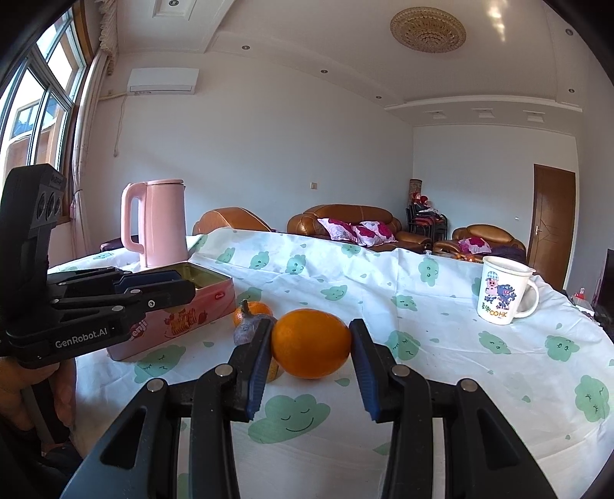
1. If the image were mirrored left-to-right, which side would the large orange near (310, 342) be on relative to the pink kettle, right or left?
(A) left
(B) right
(A) left
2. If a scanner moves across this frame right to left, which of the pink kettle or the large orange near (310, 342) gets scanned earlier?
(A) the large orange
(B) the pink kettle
(A) the large orange
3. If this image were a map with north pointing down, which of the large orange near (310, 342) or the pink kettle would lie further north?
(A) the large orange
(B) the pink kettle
(A) the large orange
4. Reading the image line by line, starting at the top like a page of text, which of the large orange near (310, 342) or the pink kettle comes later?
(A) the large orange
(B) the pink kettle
(A) the large orange
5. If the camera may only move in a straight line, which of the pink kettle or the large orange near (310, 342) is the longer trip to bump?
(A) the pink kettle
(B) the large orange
(A) the pink kettle
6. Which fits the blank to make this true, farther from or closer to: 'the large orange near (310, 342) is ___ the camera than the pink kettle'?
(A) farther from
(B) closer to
(B) closer to
